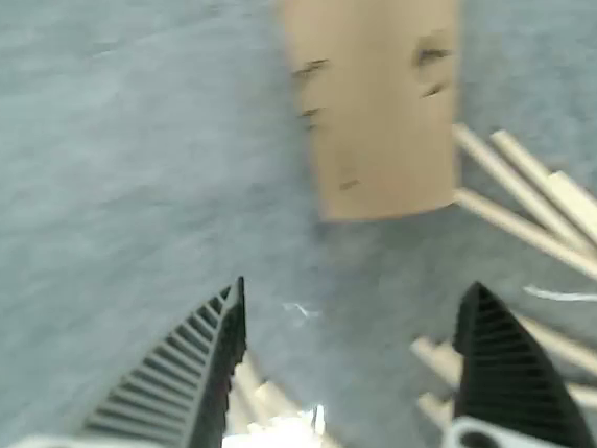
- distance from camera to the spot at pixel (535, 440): 0.075 metres
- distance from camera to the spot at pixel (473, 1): 0.226 metres
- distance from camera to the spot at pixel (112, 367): 0.234 metres
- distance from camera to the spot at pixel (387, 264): 0.226 metres
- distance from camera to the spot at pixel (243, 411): 0.228 metres
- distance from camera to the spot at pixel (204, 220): 0.232 metres
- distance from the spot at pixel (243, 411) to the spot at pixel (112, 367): 0.069 metres
